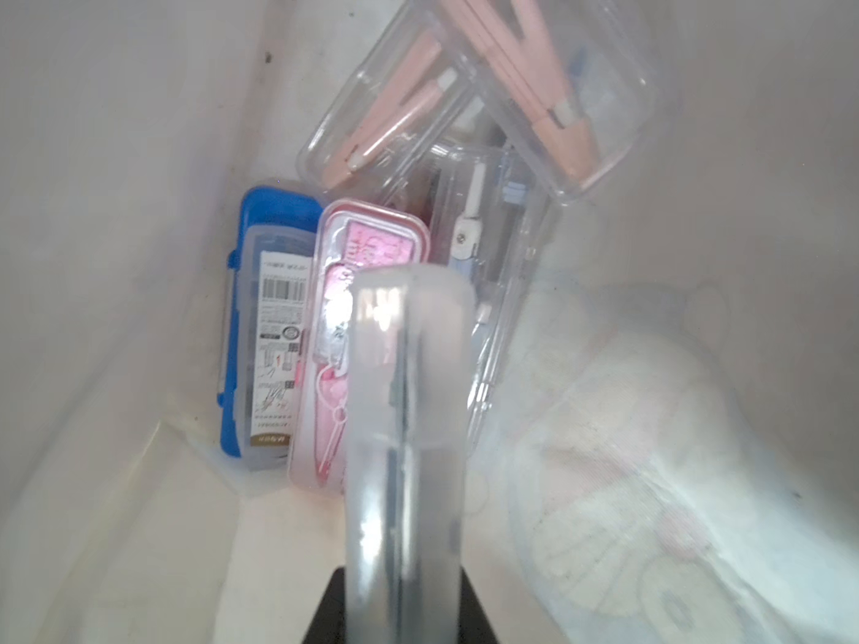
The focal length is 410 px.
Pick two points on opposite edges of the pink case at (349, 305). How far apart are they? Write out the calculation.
True size ≈ 14.2 cm
Edges: (289, 477), (384, 207)
Size in pixels = √((384 − 289)² + (477 − 207)²) = 286 px
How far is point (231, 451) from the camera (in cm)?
24.1
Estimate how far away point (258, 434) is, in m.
0.23
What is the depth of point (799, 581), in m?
0.10
